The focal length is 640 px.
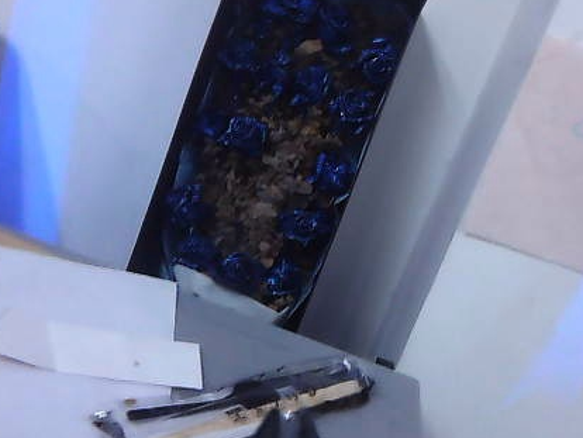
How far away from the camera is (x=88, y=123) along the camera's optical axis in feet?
2.846

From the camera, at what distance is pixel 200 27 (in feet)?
2.635

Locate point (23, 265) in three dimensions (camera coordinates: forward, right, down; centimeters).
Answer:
(54.6, -21.6, 3.6)

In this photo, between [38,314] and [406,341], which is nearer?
[38,314]

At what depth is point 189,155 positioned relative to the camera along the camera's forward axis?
74.3 centimetres

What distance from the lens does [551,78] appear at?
22.93 inches

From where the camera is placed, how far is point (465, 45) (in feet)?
2.499

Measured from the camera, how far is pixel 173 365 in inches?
19.41

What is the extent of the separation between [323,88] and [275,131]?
0.247 feet

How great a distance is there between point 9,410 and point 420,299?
1.416ft

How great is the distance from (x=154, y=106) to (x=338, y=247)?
12.10 inches

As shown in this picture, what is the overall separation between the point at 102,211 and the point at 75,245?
0.067 metres

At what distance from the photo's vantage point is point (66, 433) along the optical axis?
1.341ft

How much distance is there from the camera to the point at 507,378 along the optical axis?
27.30 inches

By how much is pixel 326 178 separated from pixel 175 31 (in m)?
0.274

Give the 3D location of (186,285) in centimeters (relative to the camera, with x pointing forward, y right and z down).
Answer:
(73.5, -11.6, 7.3)

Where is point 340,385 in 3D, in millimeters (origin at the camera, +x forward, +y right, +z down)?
(516, 39, 131)

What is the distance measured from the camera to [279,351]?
556 mm

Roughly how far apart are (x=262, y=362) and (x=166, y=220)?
0.876 feet

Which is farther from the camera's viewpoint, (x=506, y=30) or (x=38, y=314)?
(x=506, y=30)
